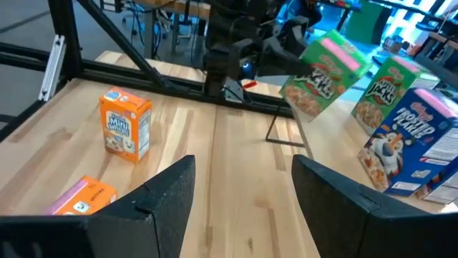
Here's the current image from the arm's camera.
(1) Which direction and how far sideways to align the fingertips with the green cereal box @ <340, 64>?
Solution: Right: 14.2 cm
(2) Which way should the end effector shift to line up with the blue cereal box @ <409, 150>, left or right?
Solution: Right
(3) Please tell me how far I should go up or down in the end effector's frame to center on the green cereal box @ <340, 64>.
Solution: Up: 2.6 cm
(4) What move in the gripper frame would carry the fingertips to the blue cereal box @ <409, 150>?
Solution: Right: 20.1 cm; down: 6.3 cm; forward: 14.7 cm
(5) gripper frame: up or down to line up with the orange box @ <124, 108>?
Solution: Down
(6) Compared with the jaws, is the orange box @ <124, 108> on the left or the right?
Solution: Left
